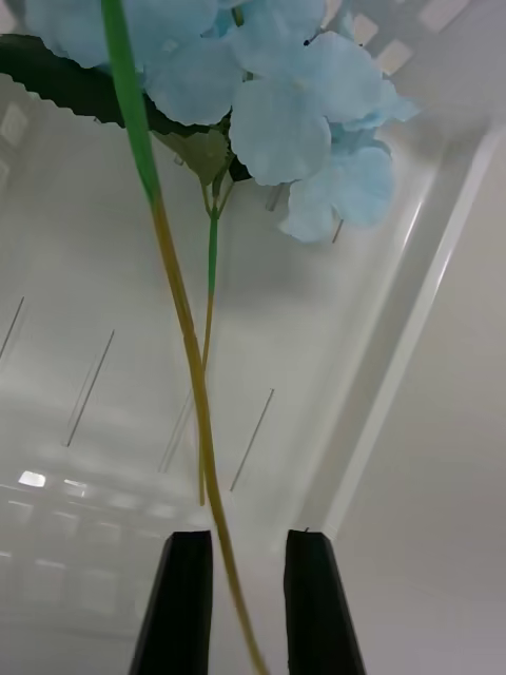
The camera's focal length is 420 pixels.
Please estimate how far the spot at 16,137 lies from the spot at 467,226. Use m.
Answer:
About 0.301 metres
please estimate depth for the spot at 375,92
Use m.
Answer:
About 0.166 metres
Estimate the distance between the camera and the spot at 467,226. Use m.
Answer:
About 0.309 metres
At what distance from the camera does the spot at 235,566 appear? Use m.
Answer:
About 0.284 metres
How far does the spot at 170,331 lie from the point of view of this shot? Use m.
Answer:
About 0.253 metres
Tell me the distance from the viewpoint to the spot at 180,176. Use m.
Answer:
About 0.243 metres
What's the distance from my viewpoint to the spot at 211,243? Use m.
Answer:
About 0.252 metres
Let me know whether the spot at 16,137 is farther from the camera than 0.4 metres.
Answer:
No
